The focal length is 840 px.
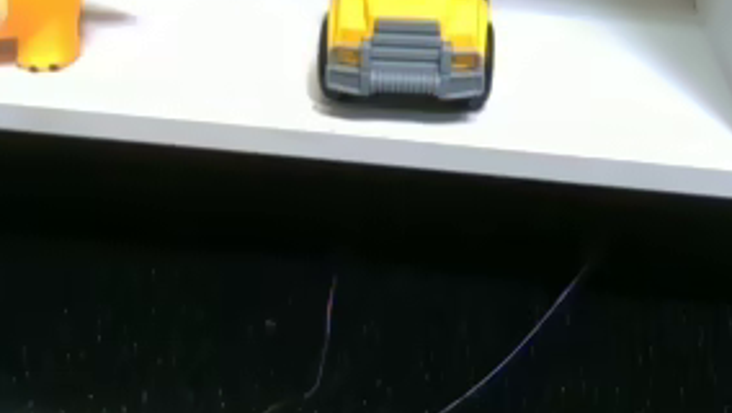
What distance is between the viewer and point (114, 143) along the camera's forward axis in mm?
478

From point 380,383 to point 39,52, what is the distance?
0.186 metres

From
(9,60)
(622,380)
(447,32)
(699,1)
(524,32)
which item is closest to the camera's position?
(447,32)

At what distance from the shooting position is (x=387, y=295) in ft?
1.217

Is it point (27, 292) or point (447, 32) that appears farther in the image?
point (27, 292)

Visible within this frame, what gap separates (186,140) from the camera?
31.6 cm

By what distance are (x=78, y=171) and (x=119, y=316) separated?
0.422 ft

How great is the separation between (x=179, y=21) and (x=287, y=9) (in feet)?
0.169

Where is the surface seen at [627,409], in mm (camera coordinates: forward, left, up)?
(314, -101, -78)

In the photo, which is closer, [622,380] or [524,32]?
[622,380]

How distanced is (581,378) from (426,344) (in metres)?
0.064

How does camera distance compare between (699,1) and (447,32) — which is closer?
(447,32)

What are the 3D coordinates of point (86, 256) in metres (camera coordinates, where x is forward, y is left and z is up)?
(0.395, 0.129, -0.024)

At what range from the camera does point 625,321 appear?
0.357m

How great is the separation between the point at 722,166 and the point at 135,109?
0.700ft

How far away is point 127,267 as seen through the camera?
0.387 meters

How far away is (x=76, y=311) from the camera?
1.187ft

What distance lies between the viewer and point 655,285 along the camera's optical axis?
0.379m

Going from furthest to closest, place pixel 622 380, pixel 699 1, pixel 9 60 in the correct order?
1. pixel 699 1
2. pixel 9 60
3. pixel 622 380

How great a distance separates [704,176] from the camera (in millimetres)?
290

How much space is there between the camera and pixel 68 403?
1.037 ft

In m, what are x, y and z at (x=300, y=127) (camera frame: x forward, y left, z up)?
(0.305, 0.023, 0.028)
